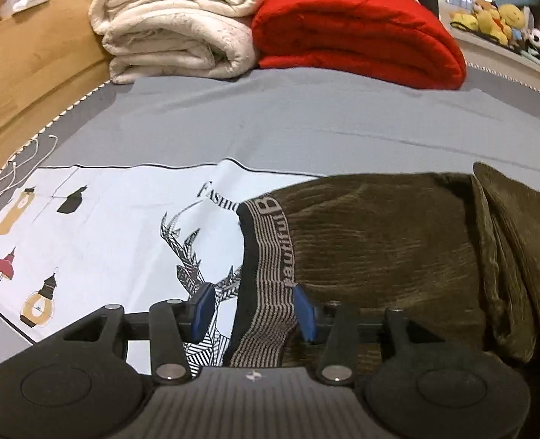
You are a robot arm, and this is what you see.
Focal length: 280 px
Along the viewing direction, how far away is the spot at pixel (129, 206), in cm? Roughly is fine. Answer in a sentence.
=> The distance from the camera to the spot at pixel (129, 206) comes out to 37 centimetres.
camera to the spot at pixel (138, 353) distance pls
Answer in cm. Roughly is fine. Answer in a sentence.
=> In camera coordinates, the spot at pixel (138, 353) has a depth of 21 centimetres.
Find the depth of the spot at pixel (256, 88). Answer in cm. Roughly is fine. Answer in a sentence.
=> The camera sees the spot at pixel (256, 88) at a depth of 61 centimetres.
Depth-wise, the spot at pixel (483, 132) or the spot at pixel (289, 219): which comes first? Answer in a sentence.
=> Of the two, the spot at pixel (483, 132) and the spot at pixel (289, 219), the one nearest the camera is the spot at pixel (289, 219).
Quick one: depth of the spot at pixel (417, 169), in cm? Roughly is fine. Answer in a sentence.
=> In camera coordinates, the spot at pixel (417, 169) has a depth of 39 centimetres.
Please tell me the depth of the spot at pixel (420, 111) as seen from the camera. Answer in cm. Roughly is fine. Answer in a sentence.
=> Relative to the camera, the spot at pixel (420, 111) sits at a depth of 52 centimetres.
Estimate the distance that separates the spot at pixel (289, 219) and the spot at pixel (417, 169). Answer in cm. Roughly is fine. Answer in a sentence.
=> Between the spot at pixel (289, 219) and the spot at pixel (417, 169), the distance is 24 centimetres.
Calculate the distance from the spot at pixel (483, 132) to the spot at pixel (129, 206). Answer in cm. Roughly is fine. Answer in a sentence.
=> Measured in 3D, the distance from the spot at pixel (483, 132) to the spot at pixel (129, 206) is 70 centimetres.
